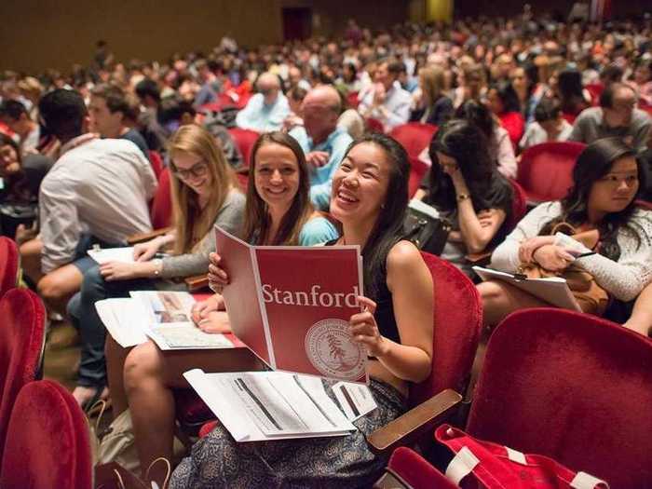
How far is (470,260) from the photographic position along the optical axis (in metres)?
2.38

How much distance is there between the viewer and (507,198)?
8.45 ft

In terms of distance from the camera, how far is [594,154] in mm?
2020

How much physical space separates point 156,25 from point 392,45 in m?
6.56

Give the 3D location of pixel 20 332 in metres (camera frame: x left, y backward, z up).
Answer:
(0.70, -1.25, -0.20)

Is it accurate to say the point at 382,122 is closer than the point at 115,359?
No

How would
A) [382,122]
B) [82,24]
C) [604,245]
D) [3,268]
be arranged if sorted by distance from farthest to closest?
[82,24], [382,122], [604,245], [3,268]

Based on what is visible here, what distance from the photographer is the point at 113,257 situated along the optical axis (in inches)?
92.9

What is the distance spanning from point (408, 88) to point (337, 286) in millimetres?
5983

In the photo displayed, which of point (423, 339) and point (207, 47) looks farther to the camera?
point (207, 47)

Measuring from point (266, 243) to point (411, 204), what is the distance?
73 centimetres

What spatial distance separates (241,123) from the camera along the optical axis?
5414 mm

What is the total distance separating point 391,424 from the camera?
1.26 meters

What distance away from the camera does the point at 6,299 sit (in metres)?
1.37

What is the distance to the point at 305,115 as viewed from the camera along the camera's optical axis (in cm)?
314

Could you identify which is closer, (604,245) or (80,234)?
(604,245)

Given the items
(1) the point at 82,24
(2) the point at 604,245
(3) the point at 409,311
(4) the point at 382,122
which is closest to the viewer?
(3) the point at 409,311

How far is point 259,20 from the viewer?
56.7 ft

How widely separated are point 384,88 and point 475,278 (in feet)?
10.5

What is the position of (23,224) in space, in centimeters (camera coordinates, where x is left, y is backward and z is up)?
(183, -331, 12)

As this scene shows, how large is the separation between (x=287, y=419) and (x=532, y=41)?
483 inches

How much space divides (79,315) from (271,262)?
1465mm

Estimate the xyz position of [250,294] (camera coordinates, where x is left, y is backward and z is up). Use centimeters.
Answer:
(19, -138, -13)
